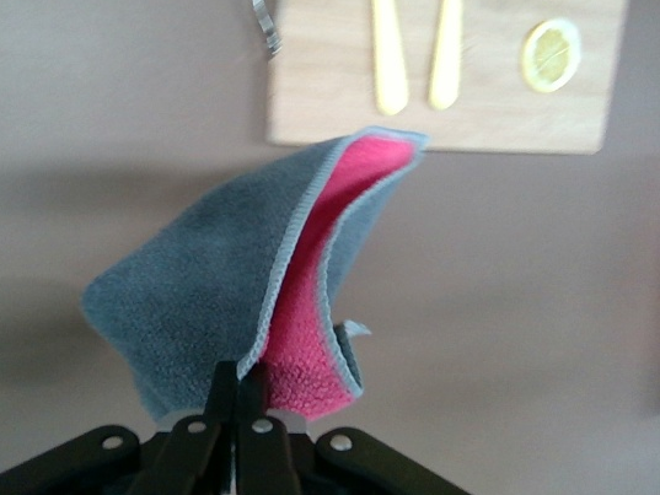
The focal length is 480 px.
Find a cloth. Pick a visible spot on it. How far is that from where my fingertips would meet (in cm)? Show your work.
Where the fingertips would meet: at (240, 390), depth ≈ 16.4 cm
Cloth: at (237, 281), depth ≈ 16.6 cm
Forward = object depth - fingertip depth = 16.6 - 16.4 = 0.2 cm
Right of the fingertips ≈ -0.1 cm
Down from the fingertips ≈ -3.7 cm
Total distance = sqrt(forward^2 + right^2 + down^2) = sqrt(0.2^2 + (-0.1)^2 + (-3.7)^2) = 3.7 cm
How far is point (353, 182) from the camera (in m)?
0.18
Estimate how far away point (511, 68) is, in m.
0.39
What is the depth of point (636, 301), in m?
0.54
